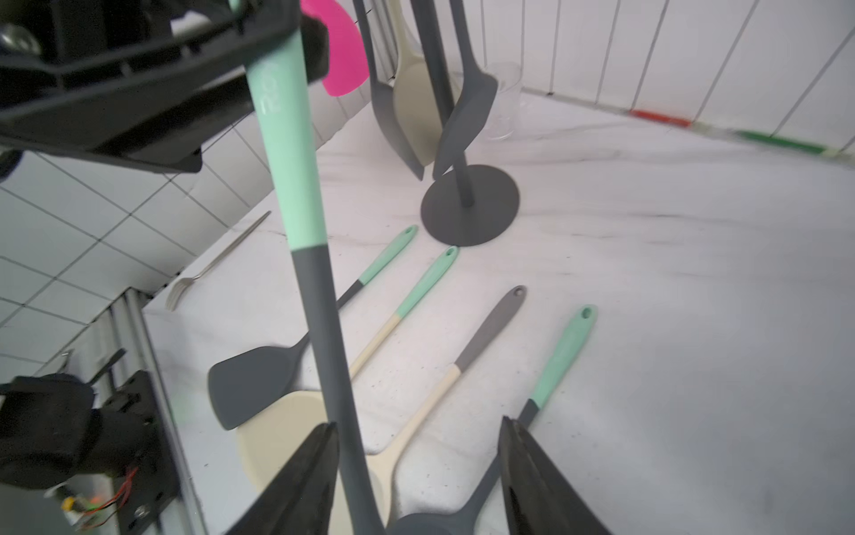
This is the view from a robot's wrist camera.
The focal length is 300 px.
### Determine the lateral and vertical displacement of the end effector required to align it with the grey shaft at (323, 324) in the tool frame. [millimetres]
32 mm left; 27 mm up

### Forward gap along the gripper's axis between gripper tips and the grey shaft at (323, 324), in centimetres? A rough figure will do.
Approx. 2 cm

